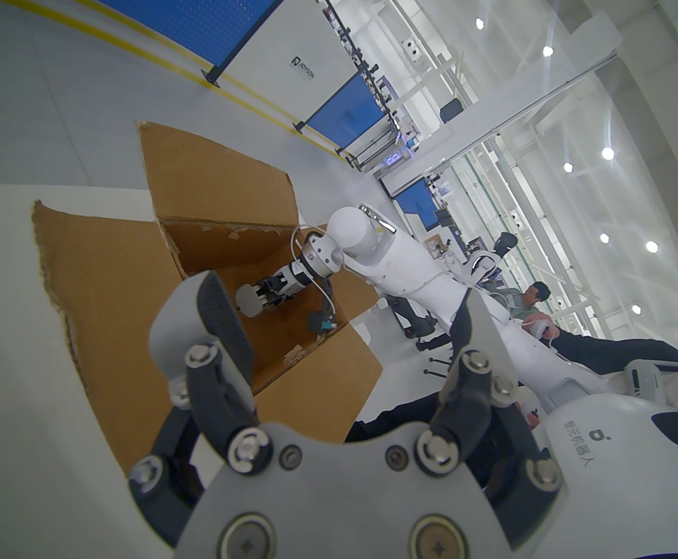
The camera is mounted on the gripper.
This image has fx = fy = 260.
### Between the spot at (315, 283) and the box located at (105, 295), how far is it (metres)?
about 0.323 metres

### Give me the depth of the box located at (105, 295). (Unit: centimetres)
about 23.7 centimetres

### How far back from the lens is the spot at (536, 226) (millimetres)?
about 5863 millimetres

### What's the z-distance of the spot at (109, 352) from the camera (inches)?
about 8.5 inches

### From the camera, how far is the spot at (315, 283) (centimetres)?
about 49.8 centimetres

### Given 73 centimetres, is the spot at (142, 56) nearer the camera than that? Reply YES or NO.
NO

